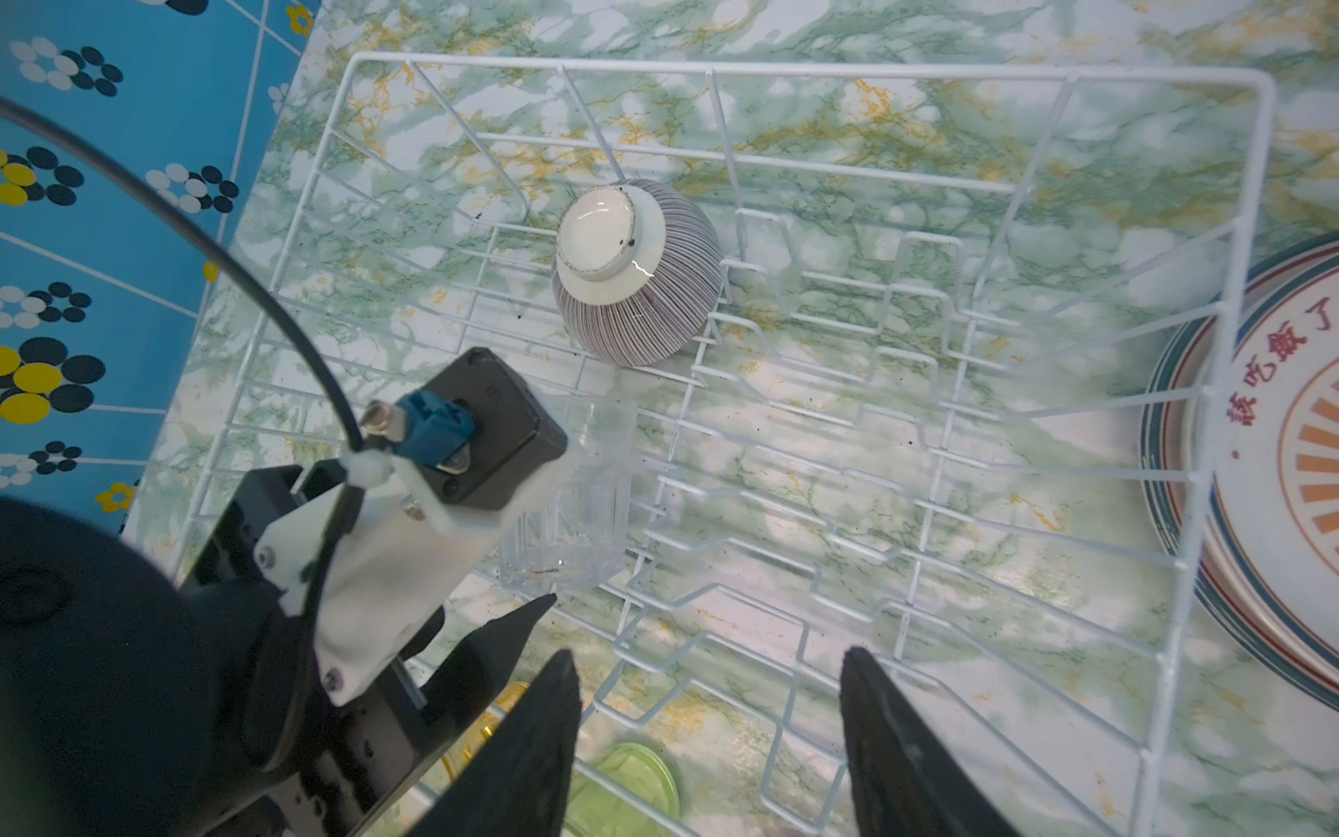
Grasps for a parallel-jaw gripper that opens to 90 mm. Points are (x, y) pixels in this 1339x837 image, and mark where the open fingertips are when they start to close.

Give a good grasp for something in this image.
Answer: [[447, 126], [456, 74]]

